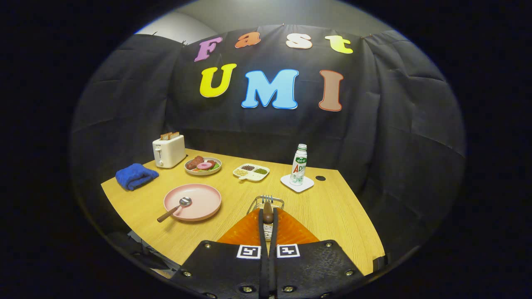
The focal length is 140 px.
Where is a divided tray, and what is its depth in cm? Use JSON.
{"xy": [251, 171], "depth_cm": 65.7}
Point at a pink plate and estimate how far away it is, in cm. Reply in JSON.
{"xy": [204, 204], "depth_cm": 39.1}
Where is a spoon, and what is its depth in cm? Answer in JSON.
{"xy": [182, 202], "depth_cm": 36.0}
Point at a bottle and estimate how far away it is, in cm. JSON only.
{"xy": [299, 163], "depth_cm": 52.3}
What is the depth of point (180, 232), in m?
0.245
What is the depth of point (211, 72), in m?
0.755
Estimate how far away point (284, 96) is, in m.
0.710
